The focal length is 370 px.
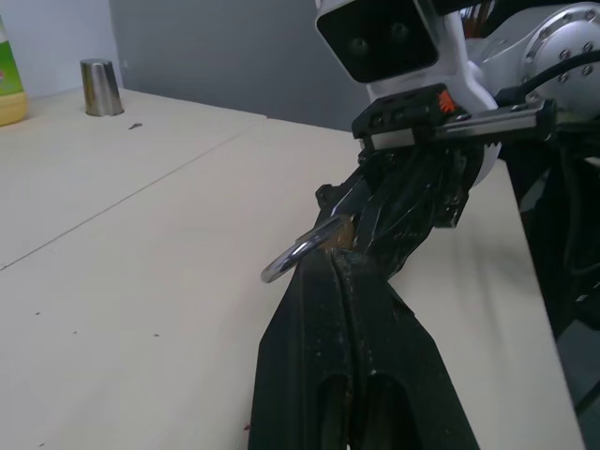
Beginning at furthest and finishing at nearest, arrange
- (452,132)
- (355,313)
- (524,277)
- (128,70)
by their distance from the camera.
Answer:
(128,70), (524,277), (452,132), (355,313)

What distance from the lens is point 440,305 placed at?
0.260 metres

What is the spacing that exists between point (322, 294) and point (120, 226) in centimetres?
29.0

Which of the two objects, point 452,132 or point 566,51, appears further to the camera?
point 566,51

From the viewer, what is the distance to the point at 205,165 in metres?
0.431

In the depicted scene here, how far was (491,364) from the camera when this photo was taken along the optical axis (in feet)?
0.733

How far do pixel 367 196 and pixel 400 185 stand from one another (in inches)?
0.52

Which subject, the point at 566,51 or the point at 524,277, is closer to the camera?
the point at 566,51

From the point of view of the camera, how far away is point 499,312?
10.26 inches

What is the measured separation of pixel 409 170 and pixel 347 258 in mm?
70

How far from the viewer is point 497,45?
0.212m

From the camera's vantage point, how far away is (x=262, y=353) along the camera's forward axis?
0.067 m

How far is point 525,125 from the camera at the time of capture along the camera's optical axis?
0.135 metres

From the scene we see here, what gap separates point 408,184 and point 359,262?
0.065m

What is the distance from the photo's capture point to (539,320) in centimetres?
25.9

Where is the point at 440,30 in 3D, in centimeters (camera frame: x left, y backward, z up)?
(-5.4, -14.1, 7.6)

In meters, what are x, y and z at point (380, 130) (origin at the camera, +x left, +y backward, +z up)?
(-0.033, -0.152, 0.040)
